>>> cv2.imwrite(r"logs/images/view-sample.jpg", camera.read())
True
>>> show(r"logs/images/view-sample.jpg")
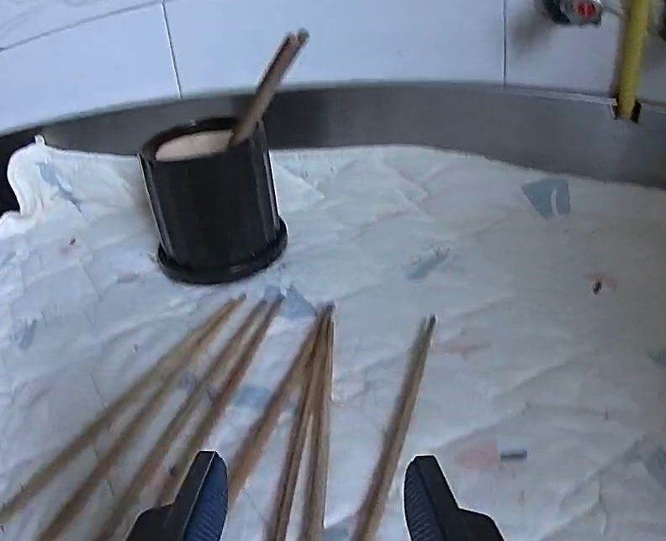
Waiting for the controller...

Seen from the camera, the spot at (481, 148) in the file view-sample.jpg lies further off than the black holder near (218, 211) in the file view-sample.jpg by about 9cm.
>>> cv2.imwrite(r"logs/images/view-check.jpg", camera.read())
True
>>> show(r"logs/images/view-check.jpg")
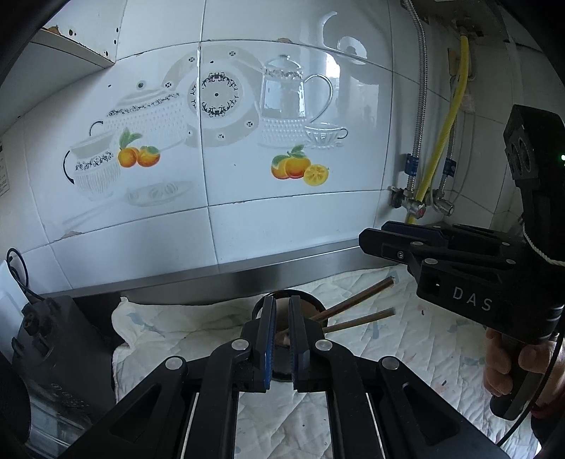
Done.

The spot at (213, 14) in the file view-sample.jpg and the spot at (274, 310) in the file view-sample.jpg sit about 31cm from each other.
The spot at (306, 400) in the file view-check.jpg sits 26cm from the camera.
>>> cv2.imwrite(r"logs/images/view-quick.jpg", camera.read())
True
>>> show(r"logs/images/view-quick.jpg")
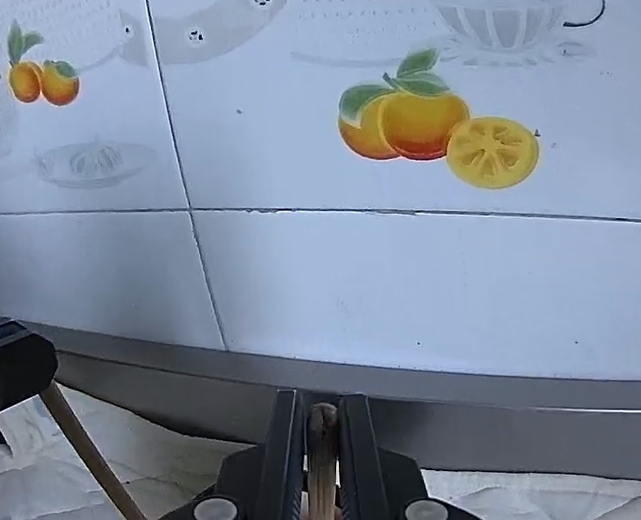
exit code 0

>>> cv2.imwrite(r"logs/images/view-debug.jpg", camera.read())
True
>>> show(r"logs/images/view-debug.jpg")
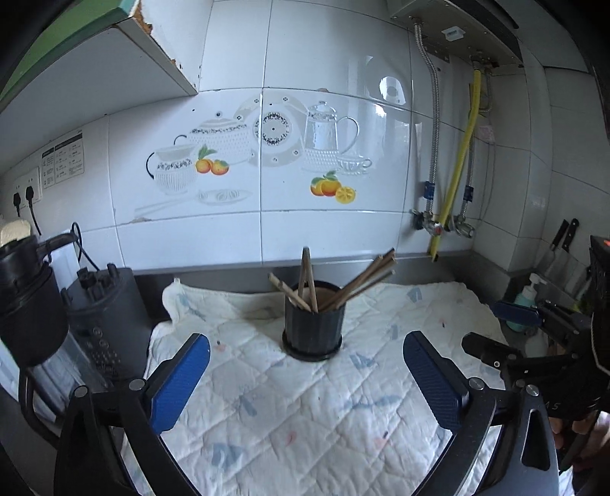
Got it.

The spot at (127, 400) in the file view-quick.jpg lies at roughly 39cm from the camera.
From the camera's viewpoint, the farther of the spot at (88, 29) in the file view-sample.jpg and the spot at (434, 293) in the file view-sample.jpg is the spot at (88, 29) in the file view-sample.jpg.
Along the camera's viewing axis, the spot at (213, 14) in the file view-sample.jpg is 46cm out.
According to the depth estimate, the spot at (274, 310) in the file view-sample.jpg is 37cm from the camera.
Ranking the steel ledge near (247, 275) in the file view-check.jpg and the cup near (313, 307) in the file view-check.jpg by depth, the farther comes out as the steel ledge.
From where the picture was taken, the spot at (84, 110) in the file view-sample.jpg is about 54cm away.
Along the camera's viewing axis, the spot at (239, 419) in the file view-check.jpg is 23cm out.
